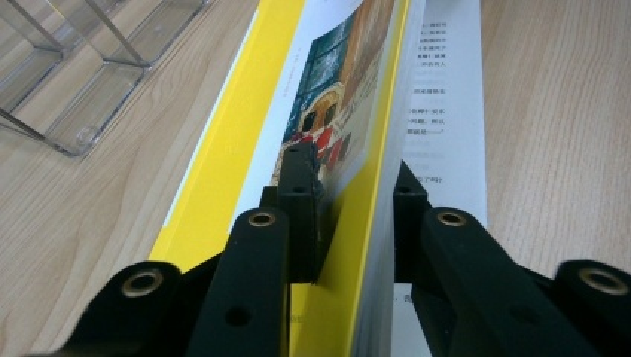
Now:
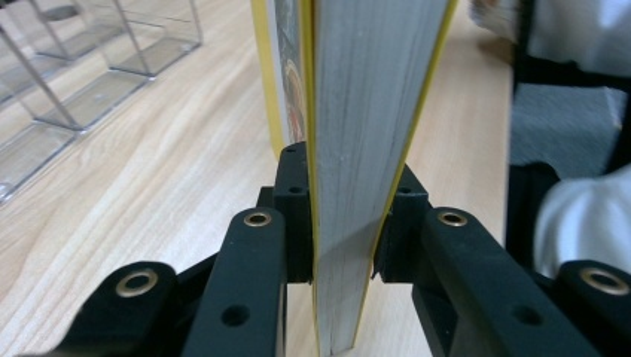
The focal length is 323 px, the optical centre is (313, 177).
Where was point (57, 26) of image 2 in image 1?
out of view
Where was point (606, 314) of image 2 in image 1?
on the gripper
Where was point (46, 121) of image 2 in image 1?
[116, 60]
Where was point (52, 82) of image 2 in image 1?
[114, 19]
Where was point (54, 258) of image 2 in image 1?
[145, 195]
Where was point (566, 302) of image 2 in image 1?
on the gripper
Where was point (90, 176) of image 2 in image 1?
[163, 113]
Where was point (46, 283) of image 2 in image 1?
[143, 219]
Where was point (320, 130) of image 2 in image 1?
moved
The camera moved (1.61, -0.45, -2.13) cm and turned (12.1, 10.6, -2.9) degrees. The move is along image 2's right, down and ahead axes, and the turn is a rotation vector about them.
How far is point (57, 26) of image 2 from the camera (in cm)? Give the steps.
In image 1: out of view, so can't triangulate
Depth ≈ 37.0 cm
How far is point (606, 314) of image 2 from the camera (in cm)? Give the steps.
In image 1: it moves with the camera, so can't triangulate
Depth ≈ 5.2 cm
